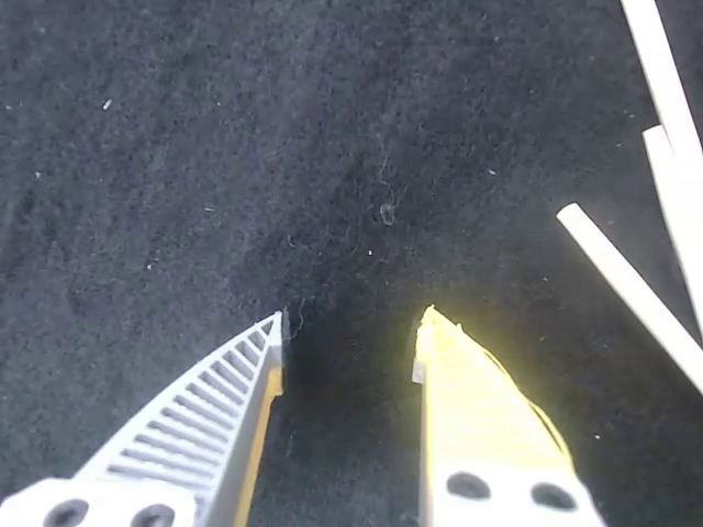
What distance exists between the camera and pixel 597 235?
132 millimetres

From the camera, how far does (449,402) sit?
3.61 inches

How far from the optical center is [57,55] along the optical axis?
0.155 m

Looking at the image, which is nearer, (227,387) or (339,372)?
(227,387)

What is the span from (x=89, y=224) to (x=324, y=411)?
89 mm

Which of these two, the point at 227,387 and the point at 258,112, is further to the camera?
the point at 258,112

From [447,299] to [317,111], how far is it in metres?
0.065

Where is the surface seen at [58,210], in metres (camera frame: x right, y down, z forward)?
(-0.088, -0.016, 0.150)

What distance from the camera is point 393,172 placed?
13.9cm

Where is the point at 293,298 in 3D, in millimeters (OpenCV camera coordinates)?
(-16, 10, 140)

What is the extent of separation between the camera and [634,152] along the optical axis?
13.4 cm

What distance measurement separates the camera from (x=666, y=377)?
0.129m

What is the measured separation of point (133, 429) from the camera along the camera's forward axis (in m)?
0.089

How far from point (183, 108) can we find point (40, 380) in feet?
0.294

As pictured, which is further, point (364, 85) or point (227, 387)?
point (364, 85)

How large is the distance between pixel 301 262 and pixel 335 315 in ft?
0.058

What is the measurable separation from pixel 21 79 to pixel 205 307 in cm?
9.5

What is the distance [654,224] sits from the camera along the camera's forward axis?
0.432 ft

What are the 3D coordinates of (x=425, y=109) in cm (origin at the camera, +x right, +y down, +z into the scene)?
(2.1, -4.3, 14.0)

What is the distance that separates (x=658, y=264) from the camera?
131mm

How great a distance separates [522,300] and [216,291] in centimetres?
8.5
